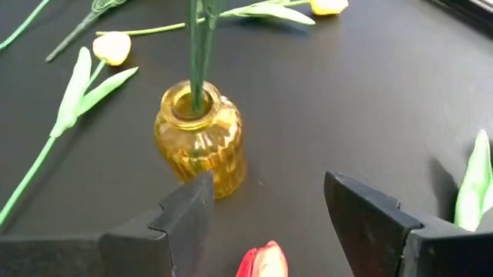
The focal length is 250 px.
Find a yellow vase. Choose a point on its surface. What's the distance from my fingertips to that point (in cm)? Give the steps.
Where the fingertips would meet: pixel (276, 181), depth ≈ 10.9 cm
Yellow vase: pixel (199, 137), depth ≈ 15.1 cm
Ahead = object depth − fingertip depth = 15.1 − 10.9 = 4.2 cm
Right of the fingertips ≈ -4.2 cm
Down from the fingertips ≈ -1.9 cm
Straight-line distance = √(ahead² + right² + down²) = √(4.2² + (-4.2)² + (-1.9)²) = 6.2 cm
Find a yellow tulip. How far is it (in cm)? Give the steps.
Location: (112, 45)
Opposite edges: (111, 32), (111, 65)
Apparent size = 65 − 32 = 33 px
True size ≈ 4.0 cm
Distance from the camera = focal length × true size ÷ apparent size = 250 × 4.0 ÷ 33 = 30.3 cm
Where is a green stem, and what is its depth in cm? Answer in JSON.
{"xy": [144, 31], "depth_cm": 33.5}
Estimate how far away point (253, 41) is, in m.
0.327
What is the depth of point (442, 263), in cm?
5.0
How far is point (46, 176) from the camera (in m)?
0.233
